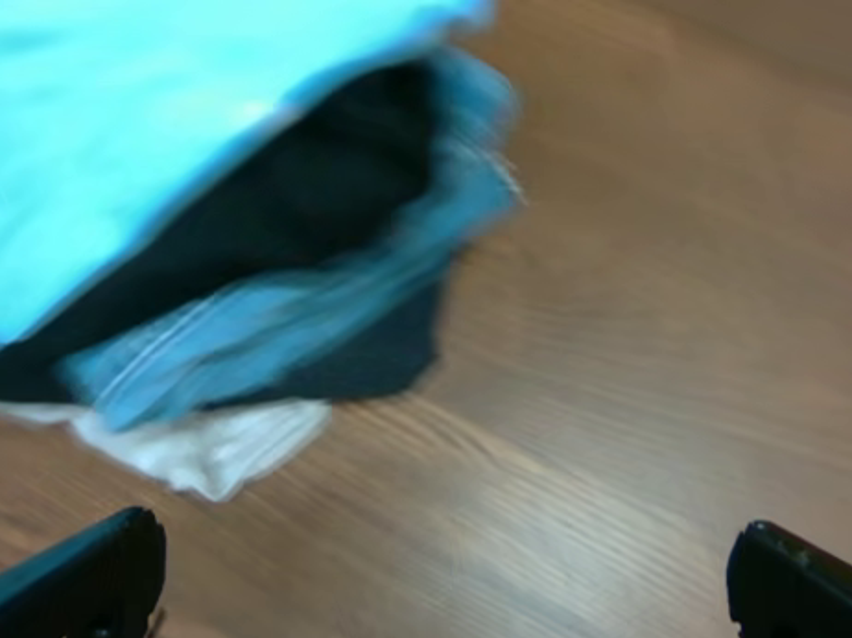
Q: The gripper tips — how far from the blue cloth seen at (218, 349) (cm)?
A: 18.1 centimetres
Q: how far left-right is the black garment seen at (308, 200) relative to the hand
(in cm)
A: 5.0 centimetres to the left
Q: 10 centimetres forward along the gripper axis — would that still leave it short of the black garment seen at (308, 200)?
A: yep
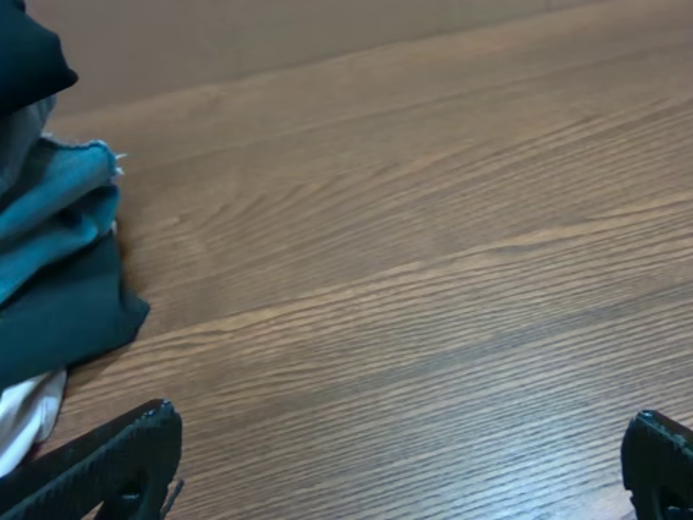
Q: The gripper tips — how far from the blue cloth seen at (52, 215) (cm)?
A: 28.6 centimetres
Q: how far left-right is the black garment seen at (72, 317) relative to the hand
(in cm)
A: 18.6 centimetres to the left
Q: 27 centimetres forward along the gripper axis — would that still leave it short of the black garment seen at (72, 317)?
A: nope
